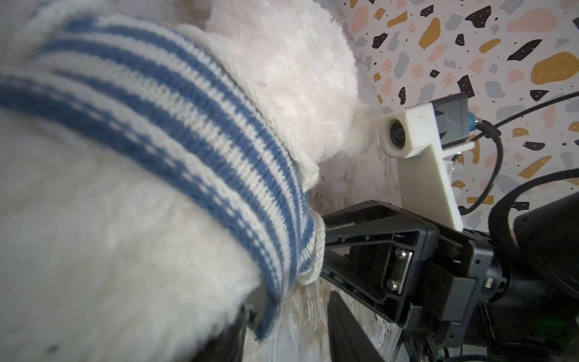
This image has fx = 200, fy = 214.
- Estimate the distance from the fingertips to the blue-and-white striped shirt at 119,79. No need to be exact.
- 10 centimeters.
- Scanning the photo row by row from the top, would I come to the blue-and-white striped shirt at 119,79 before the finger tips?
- Yes.
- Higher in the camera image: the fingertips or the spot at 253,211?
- The spot at 253,211.
